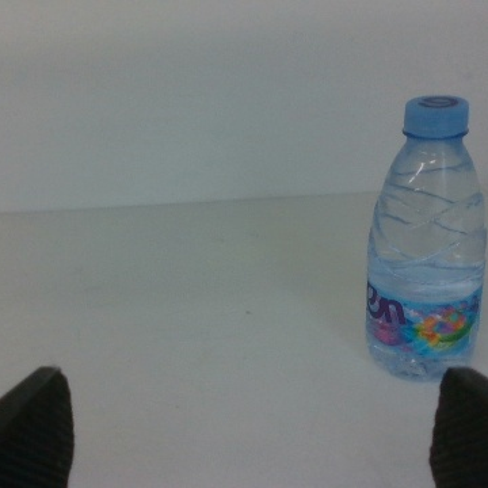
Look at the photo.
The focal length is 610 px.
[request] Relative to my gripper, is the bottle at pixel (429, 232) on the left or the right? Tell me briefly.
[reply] Right, as far as I can tell.
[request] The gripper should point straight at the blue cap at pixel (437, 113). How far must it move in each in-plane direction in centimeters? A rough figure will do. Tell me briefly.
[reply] The move is 10 cm to the right and 2 cm up.
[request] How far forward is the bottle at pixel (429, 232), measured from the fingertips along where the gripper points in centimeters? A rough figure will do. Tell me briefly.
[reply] I'd say 22 cm.
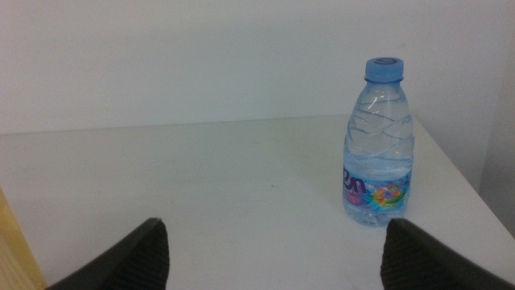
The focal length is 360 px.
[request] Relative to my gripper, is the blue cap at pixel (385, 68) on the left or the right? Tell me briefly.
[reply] Right, as far as I can tell.
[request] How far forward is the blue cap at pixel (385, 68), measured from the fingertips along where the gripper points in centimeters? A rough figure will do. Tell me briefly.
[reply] I'd say 22 cm.
